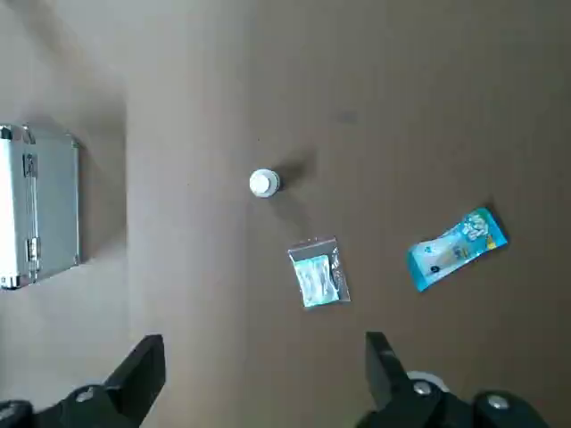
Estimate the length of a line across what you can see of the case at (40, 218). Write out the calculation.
True span ≈ 24.8 cm
Opposite edges: (40, 127), (40, 280)
Span in the image = 280 - 127 = 153 px
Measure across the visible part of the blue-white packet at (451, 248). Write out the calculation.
True span ≈ 16.5 cm
Opposite edges: (411, 271), (496, 223)
Span in the image = √((496 - 411)² + (271 - 223)²) = 98 px
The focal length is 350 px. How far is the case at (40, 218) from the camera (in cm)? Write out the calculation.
Distance from the camera = focal length · true span / span in the image = 350 · 24.8 / 153 = 56.7 cm
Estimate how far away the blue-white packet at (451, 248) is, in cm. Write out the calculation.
Distance from the camera = focal length · true span / span in the image = 350 · 16.5 / 98 = 58.9 cm
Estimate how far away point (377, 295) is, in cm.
63.4
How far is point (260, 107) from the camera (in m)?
0.612
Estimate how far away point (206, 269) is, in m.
0.652
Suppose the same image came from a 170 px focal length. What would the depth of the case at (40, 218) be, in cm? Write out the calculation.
Distance from the camera = focal length · true span / span in the image = 170 · 24.8 / 153 = 27.6 cm
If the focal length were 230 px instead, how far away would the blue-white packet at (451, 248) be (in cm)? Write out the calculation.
Distance from the camera = focal length · true span / span in the image = 230 · 16.5 / 98 = 38.7 cm
